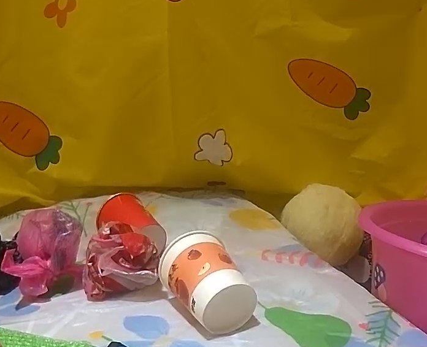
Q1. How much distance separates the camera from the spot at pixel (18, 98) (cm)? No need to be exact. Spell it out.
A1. Sixty-one centimetres

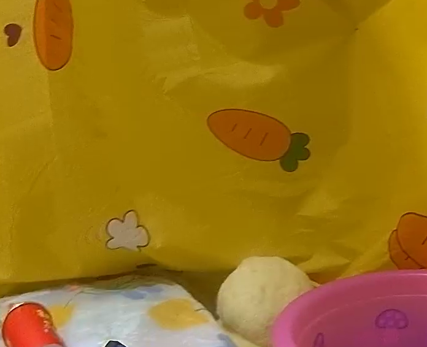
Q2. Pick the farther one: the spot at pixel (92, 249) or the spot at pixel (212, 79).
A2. The spot at pixel (212, 79)

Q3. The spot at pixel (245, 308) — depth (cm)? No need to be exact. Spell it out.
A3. Forty-eight centimetres

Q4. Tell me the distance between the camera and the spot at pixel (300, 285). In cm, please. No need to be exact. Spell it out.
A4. Fifty centimetres

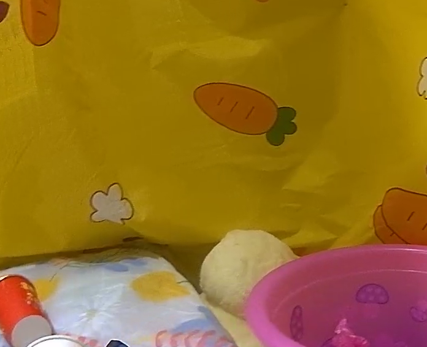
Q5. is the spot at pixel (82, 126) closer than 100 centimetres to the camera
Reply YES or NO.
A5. YES

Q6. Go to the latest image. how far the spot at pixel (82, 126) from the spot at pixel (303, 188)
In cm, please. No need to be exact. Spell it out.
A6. Thirty-eight centimetres

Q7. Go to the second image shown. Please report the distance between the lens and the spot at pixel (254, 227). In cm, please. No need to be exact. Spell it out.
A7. Sixty-three centimetres

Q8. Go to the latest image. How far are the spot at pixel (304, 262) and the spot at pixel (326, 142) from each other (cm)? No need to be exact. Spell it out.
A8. Thirty-two centimetres

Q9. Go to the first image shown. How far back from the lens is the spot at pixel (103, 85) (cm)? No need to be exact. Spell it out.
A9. Fifty-eight centimetres

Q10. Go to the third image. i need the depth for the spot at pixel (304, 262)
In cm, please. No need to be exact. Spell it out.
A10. Thirty-six centimetres

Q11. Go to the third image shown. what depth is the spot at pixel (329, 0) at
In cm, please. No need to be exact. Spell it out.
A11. Fifty-six centimetres

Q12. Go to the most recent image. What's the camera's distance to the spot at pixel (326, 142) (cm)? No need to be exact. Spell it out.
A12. Sixty-two centimetres

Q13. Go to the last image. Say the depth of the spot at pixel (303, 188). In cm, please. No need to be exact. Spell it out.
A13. Sixty-four centimetres

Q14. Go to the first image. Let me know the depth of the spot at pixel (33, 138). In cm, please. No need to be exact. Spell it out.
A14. Sixty-four centimetres

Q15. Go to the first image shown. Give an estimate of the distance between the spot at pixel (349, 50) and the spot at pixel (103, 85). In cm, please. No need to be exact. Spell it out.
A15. Forty-four centimetres

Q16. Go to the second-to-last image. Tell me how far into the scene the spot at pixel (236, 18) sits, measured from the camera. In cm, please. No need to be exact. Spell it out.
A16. Fifty-seven centimetres

